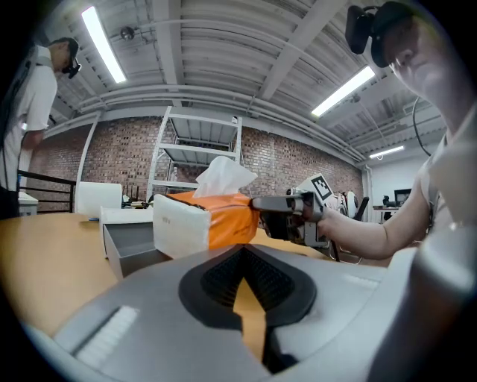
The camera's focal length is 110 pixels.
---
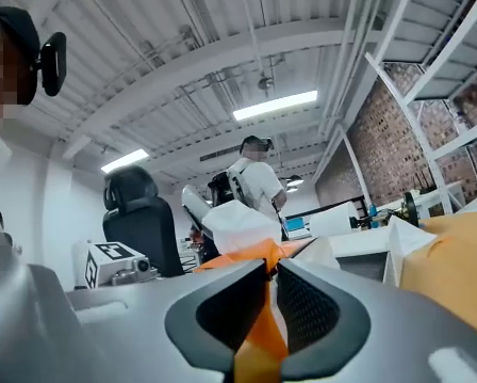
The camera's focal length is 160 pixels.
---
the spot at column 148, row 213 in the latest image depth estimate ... 0.58 m.
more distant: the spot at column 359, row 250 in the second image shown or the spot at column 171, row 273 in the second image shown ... The spot at column 171, row 273 in the second image shown.
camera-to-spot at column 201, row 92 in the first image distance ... 1.66 m.
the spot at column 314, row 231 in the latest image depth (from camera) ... 0.56 m.
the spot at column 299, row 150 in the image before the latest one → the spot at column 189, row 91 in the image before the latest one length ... 2.64 m.
